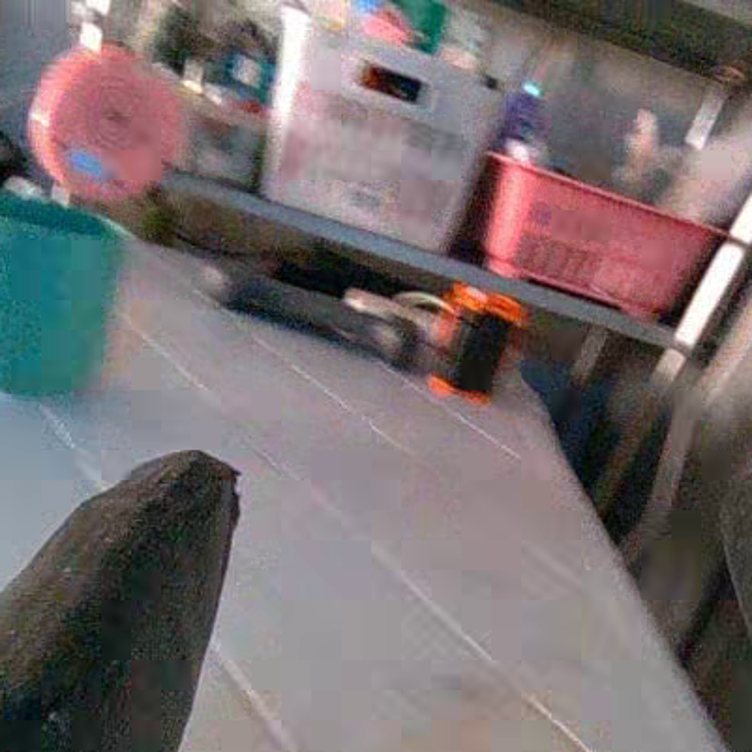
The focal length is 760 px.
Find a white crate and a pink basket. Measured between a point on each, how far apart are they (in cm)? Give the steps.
White crate: pixel (374, 122), depth ~ 81.8 cm
Pink basket: pixel (589, 237), depth ~ 86.8 cm
Difference across the image ~ 27.0 cm
Depth difference = 86.8 - 81.8 = 5.0 cm
Distance = sqrt(difference across the image**2 + depth difference**2) = sqrt(27.0**2 + 5.0**2) = 27.5 cm
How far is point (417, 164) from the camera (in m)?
0.835
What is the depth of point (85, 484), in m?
0.350
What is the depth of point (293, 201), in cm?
85.1
